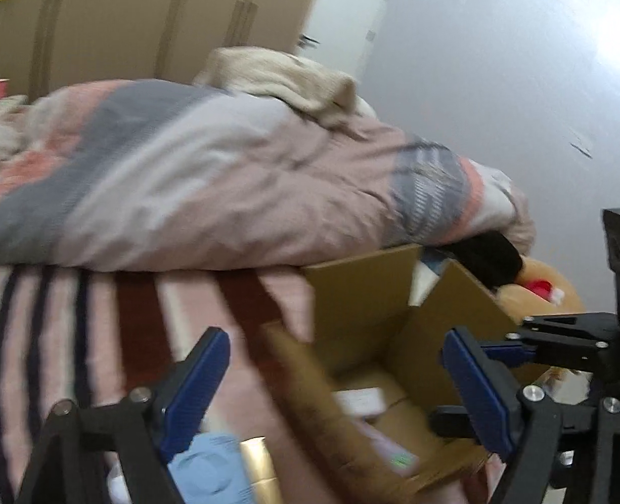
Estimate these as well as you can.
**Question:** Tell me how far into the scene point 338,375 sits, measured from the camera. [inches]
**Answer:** 13.4

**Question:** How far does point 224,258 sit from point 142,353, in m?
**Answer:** 0.177

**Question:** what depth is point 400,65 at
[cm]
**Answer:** 226.0

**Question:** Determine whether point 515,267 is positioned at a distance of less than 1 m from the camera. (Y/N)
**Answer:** Y.

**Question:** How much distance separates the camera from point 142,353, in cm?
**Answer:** 30.6

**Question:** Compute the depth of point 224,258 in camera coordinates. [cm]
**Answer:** 42.7

